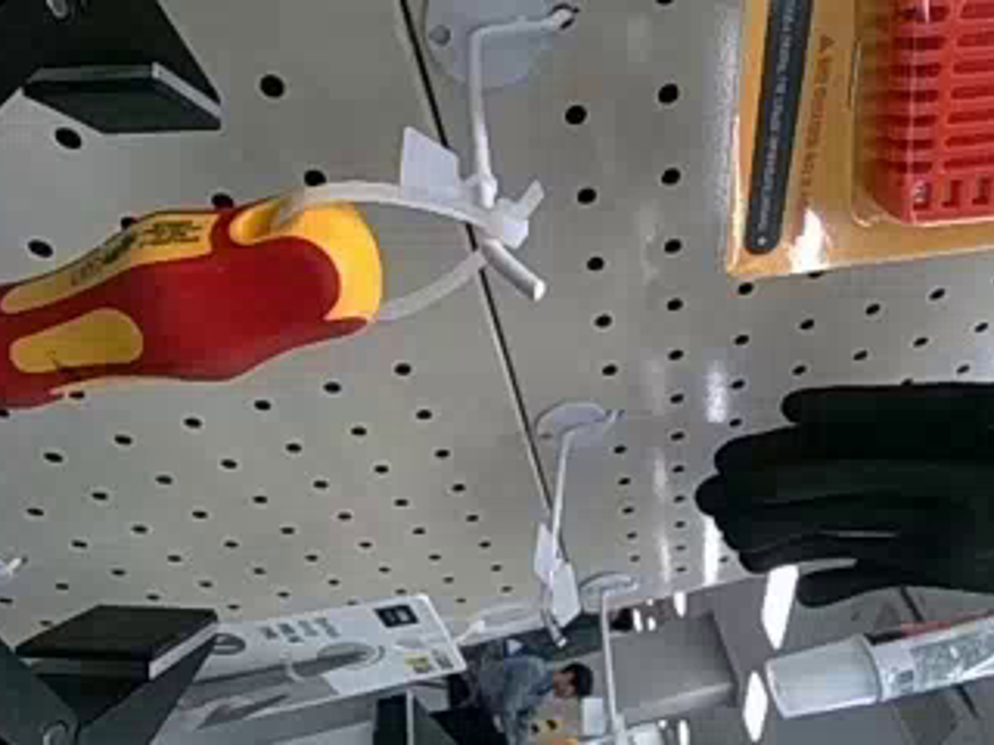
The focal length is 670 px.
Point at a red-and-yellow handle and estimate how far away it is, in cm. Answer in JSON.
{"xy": [209, 290], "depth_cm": 11.6}
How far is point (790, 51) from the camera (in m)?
0.122
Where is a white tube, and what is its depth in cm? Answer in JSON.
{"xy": [908, 659], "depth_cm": 40.6}
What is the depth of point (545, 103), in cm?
20.4
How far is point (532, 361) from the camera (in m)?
0.281
